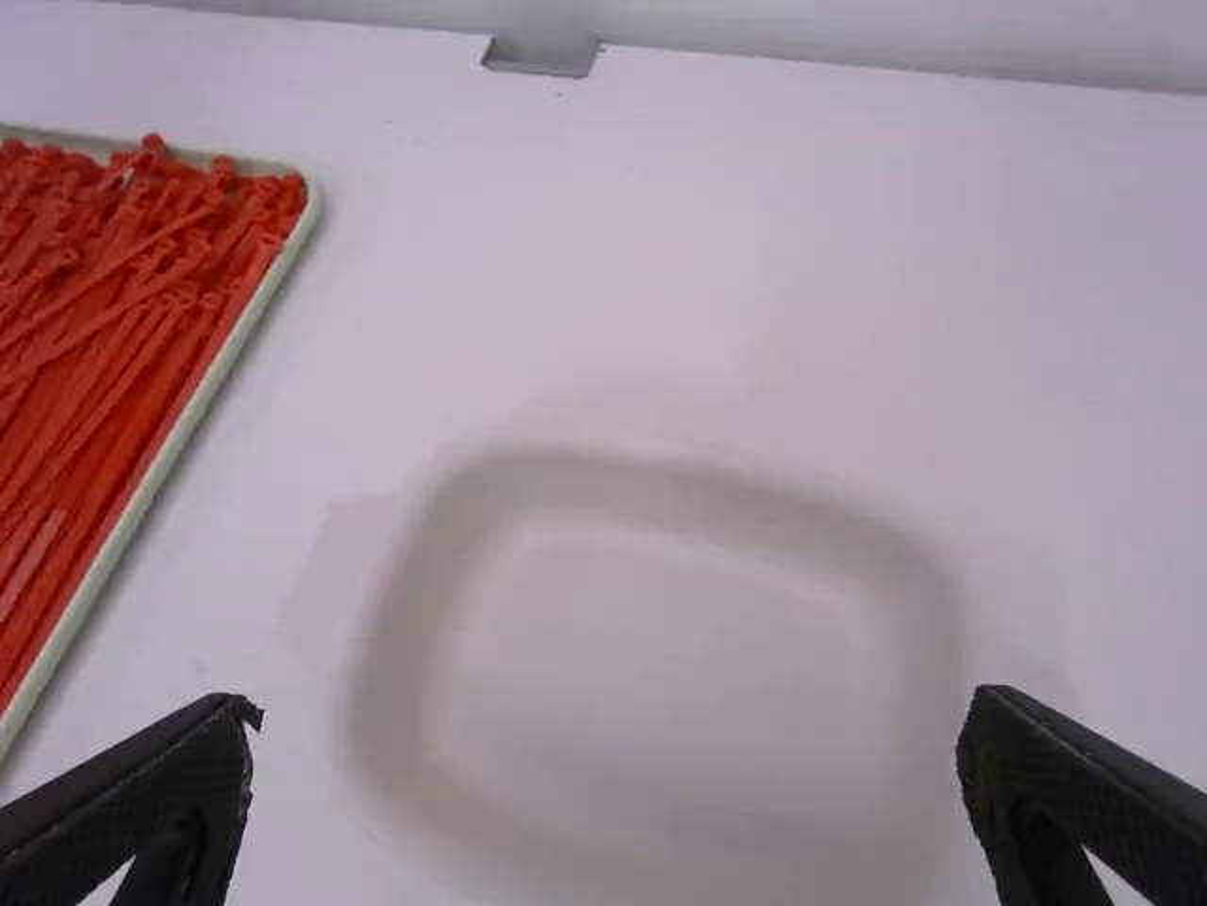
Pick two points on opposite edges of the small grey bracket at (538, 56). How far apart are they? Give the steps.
Physical size ≈ 6.5 cm
Edge pixels: (485, 56), (595, 58)
Size in pixels = √((595 - 485)² + (58 - 56)²) = 110 px
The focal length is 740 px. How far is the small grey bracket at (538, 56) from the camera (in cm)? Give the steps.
Depth = focal length · physical size / size in pixels = 740 · 6.5 / 110 = 43.7 cm
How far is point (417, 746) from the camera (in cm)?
24.6
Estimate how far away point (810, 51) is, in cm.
41.4
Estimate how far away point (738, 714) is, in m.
0.248
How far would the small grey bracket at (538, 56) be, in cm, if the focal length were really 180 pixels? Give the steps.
Depth = focal length · physical size / size in pixels = 180 · 6.5 / 110 = 10.6 cm
